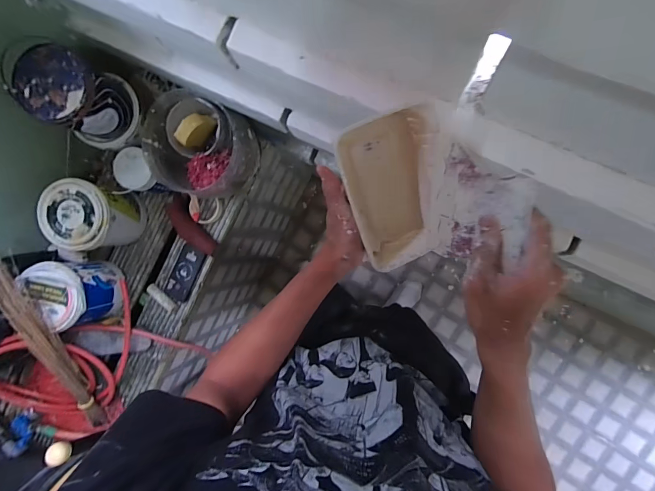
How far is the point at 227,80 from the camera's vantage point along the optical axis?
72.8 centimetres

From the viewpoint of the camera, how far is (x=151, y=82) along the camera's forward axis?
3.463 feet

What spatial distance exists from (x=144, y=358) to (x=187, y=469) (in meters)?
0.913

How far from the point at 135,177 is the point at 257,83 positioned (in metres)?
0.425

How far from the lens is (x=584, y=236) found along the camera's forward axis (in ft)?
2.666

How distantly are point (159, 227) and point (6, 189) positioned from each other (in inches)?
20.43

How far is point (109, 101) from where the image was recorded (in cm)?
78.6

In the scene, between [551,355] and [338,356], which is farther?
[551,355]

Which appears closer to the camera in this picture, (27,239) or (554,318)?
(27,239)

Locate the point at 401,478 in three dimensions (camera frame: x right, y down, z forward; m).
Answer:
(0.055, 0.174, 0.267)

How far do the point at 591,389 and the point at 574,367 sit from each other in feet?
0.303

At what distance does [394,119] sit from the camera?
387mm

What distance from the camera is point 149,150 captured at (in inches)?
34.82

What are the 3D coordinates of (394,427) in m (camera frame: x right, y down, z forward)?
(0.061, 0.166, 0.327)

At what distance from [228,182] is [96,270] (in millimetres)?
461

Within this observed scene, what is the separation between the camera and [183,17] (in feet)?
1.623

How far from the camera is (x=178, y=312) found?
1041 mm

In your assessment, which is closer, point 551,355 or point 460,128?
point 460,128

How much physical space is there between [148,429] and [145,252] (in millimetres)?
865

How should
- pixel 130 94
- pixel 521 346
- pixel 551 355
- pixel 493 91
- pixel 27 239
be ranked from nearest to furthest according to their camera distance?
pixel 521 346 < pixel 493 91 < pixel 130 94 < pixel 27 239 < pixel 551 355

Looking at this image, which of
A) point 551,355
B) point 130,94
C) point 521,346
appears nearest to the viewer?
point 521,346

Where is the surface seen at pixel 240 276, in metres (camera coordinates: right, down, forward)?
(-0.312, 0.111, 1.289)

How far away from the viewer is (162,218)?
108.0 centimetres
